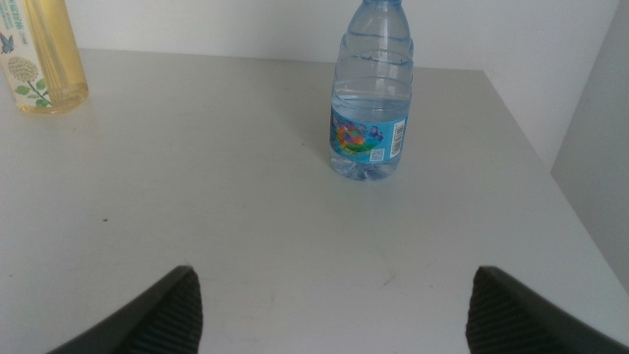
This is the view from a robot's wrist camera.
Tell me whether the bottle at 374,63 is left or right of the end effector. Use a full sentence.
Relative to the end effector, the bottle at 374,63 falls on the right.
How much do I need to move up or down, in my own frame, to center the gripper on the bottle at 374,63? A rough figure will do. Use a full sentence.
In the end effector frame, the vertical misalignment between the approach axis and the bottle at 374,63 is 0.03 m up.
